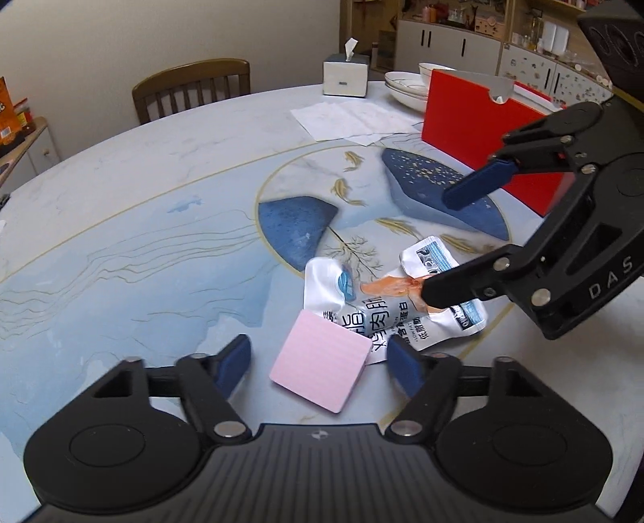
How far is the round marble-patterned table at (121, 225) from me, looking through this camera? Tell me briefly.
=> 0.252 metres.
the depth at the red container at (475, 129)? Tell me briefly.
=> About 0.303 metres from the camera.
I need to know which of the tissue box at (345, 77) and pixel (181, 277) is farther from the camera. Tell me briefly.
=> The tissue box at (345, 77) lies farther out.
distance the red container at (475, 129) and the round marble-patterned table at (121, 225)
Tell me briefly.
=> I get 0.410 metres.
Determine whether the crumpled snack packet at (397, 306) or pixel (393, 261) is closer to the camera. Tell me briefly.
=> The nearer one is the crumpled snack packet at (397, 306).
